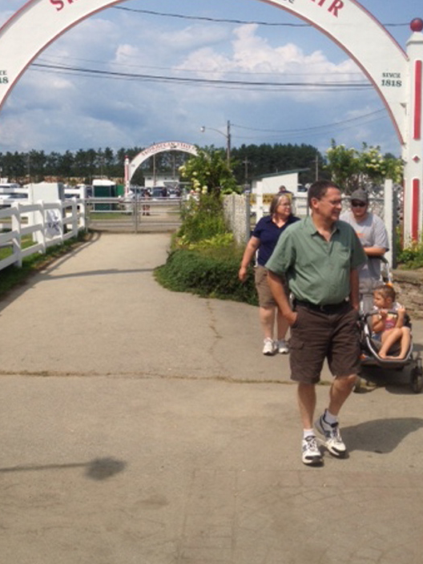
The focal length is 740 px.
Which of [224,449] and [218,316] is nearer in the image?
[224,449]

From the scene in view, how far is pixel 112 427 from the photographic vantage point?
5655mm

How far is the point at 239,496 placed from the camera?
447 cm

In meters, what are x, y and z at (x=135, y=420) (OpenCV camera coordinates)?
(-0.59, 1.08, 5.83)

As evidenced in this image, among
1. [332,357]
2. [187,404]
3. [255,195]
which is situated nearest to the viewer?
[332,357]

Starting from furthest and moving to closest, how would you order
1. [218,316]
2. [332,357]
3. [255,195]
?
[255,195] > [218,316] > [332,357]

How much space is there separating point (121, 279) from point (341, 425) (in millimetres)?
7337

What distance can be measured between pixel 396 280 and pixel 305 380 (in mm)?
6287

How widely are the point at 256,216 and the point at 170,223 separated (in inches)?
437

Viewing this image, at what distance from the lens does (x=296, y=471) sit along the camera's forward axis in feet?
16.0

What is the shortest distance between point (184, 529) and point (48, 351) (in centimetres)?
424

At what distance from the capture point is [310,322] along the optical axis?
4909 mm

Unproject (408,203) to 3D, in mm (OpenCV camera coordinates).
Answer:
(3268, -1294, 12197)

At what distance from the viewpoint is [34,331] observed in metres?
8.87

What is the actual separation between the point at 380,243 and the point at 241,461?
3.06 metres

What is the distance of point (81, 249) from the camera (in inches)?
715

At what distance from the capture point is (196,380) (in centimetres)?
705

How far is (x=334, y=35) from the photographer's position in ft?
40.0

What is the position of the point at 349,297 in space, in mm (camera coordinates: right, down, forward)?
(940, 105, 5038)

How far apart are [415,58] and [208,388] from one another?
7919 mm

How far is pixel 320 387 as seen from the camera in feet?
23.1

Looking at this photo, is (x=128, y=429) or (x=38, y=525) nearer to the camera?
(x=38, y=525)

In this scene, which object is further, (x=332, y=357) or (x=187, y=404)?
(x=187, y=404)
